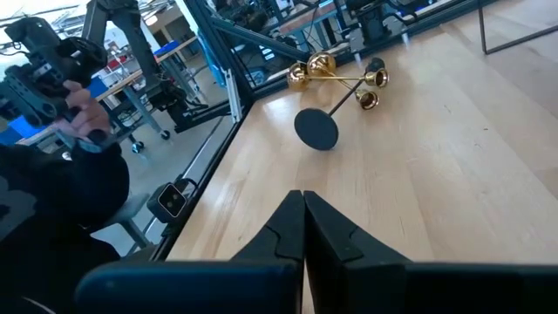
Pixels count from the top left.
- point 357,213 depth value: 29.3 cm.
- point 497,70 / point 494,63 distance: 2.2 cm.
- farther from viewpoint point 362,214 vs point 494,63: Point 494,63.
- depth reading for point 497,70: 37.5 cm.
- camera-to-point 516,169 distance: 24.6 cm.
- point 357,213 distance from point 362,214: 0.5 cm.
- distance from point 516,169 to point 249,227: 28.1 cm.
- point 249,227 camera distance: 35.9 cm.
